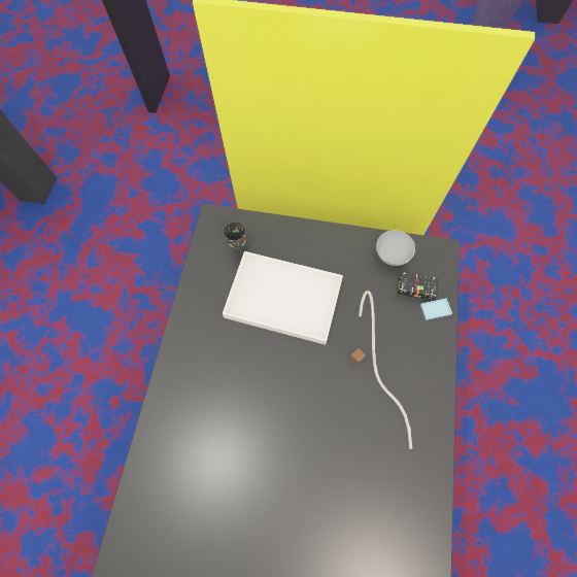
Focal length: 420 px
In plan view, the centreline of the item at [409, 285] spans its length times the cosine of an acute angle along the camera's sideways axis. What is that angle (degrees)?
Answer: 11
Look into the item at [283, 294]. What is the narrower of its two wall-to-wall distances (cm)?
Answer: 17
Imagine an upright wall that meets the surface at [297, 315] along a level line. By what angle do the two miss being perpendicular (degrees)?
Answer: 0
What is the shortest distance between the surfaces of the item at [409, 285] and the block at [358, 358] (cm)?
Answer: 18
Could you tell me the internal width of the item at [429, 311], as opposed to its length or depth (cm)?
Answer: 4
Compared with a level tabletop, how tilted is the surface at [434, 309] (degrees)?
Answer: 1
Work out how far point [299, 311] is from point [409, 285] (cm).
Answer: 28
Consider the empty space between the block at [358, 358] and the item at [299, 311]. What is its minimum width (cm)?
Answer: 6
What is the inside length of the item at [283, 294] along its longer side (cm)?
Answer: 25
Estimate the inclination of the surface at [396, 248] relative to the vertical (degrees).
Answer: 90
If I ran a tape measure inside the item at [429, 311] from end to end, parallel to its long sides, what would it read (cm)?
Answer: 6
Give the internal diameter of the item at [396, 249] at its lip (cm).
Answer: 10
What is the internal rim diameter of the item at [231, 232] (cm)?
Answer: 5
